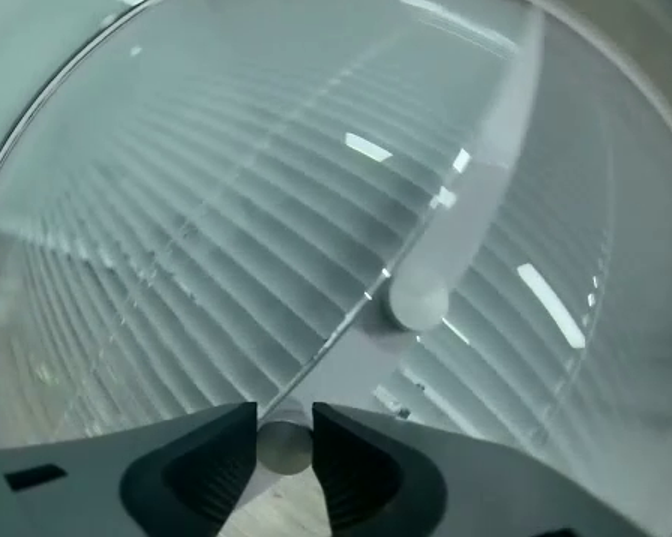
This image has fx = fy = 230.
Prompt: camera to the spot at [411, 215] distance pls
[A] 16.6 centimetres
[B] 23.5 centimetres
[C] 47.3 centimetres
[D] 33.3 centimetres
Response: A

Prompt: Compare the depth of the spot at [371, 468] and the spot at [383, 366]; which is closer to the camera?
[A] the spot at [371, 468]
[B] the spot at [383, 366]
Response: A

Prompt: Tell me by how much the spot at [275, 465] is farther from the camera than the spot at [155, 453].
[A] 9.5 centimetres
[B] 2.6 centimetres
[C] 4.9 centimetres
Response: C

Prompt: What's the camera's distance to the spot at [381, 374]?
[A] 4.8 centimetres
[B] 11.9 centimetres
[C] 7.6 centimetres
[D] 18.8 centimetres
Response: B

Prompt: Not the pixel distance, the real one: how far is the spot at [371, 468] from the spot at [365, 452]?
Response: 0.6 centimetres

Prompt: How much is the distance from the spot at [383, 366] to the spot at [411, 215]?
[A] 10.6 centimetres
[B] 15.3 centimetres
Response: A

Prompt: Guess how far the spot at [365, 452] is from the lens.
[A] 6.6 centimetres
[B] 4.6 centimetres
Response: A

